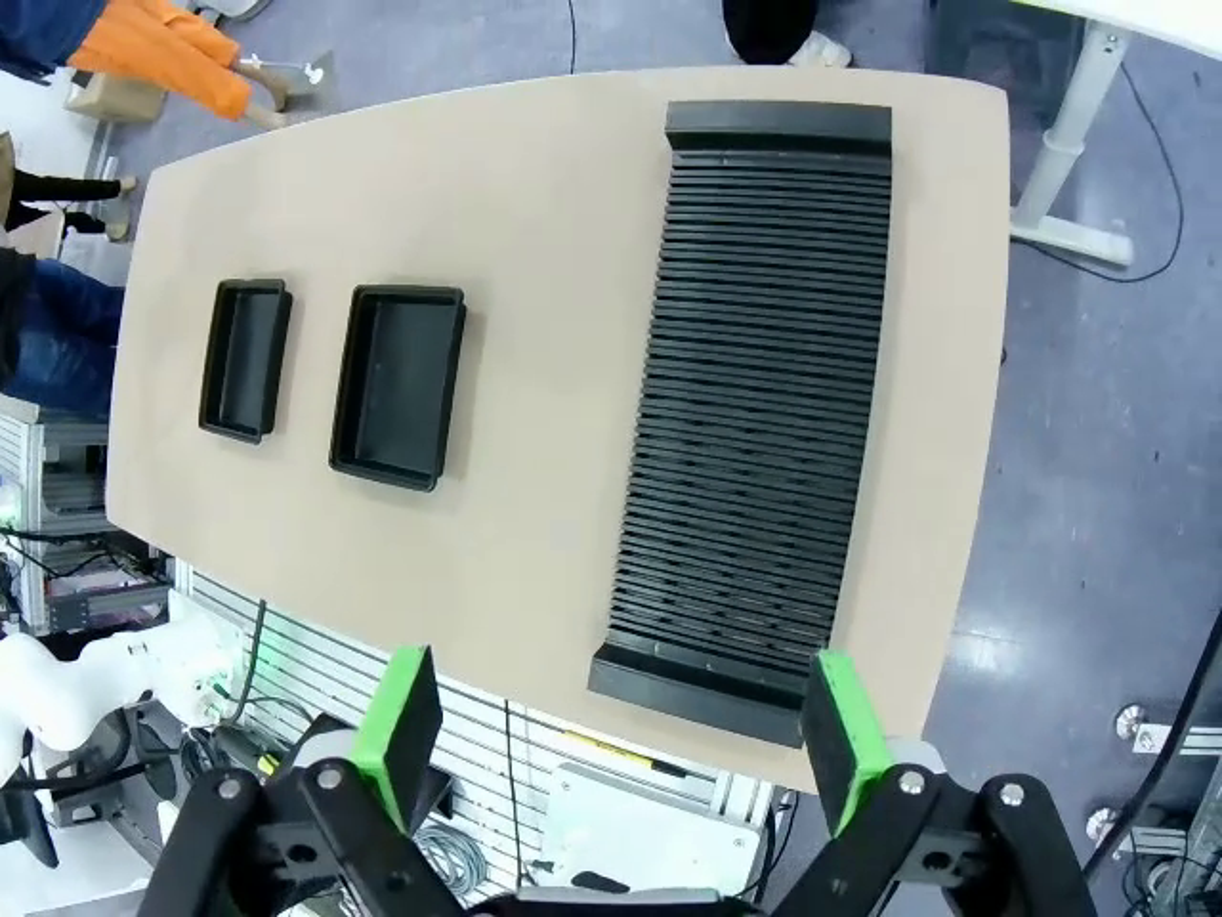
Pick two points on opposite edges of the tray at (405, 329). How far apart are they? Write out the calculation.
Actual span ≈ 19.2 cm
Edges: (383, 483), (410, 288)
Span in pixels = sqrt((410 - 383)^2 + (483 - 288)^2) = 197 px
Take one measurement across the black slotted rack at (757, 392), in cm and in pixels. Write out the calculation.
Actual span ≈ 17.6 cm
Edges: (640, 399), (865, 431)
Span in pixels = sqrt((865 - 640)^2 + (431 - 399)^2) = 227 px
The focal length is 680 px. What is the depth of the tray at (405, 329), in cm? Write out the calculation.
Distance = focal length * actual span / span in pixels = 680 * 19.2 / 197 = 66.3 cm
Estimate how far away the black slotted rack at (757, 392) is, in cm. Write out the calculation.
Distance = focal length * actual span / span in pixels = 680 * 17.6 / 227 = 52.7 cm
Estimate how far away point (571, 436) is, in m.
0.590
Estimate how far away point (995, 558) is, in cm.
122.2
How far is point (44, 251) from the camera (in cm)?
136.9
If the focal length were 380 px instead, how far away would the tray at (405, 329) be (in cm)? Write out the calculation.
Distance = focal length * actual span / span in pixels = 380 * 19.2 / 197 = 37.0 cm
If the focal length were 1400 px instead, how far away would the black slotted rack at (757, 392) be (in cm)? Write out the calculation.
Distance = focal length * actual span / span in pixels = 1400 * 17.6 / 227 = 108.5 cm
